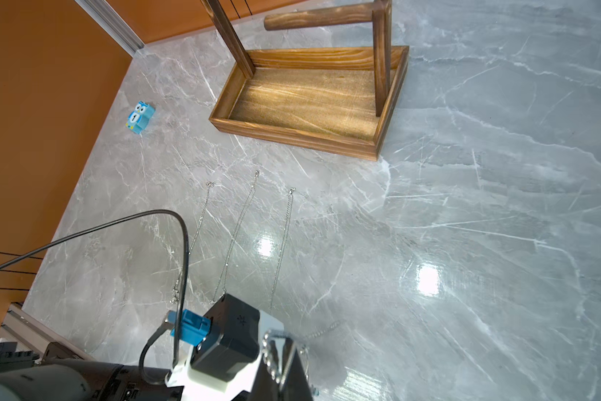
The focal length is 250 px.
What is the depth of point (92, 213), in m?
0.564
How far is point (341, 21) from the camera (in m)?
0.257
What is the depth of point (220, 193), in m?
0.435
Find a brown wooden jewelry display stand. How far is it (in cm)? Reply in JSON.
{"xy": [305, 97], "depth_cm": 42.5}
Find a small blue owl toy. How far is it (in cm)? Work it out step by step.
Pixel: (138, 119)
Opposite edges: (131, 130), (148, 104)
Apparent size = √((148 - 131)² + (130 - 104)²) = 31 px
Physical size ≈ 7.0 cm
Distance from the camera = focal length · physical size / apparent size = 250 · 7.0 / 31 = 56.5 cm
